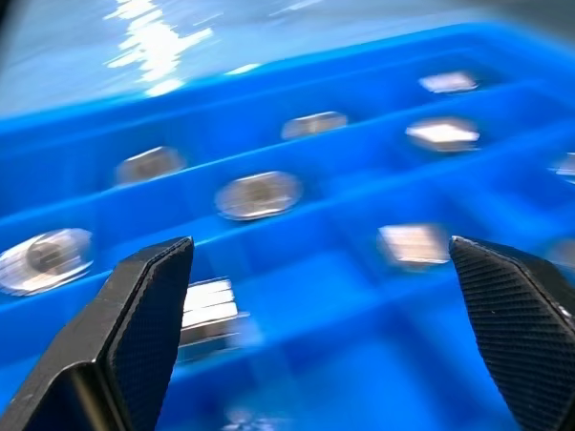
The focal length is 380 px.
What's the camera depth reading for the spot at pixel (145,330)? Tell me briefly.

I'd estimate 68 mm.

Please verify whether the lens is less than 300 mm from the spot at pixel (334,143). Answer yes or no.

Yes

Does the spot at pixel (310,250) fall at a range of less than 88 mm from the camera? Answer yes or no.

No

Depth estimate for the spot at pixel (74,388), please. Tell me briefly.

It's about 56 mm away.

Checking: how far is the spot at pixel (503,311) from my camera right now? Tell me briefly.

About 80 mm.

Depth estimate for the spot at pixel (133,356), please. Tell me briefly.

Roughly 64 mm from the viewpoint.

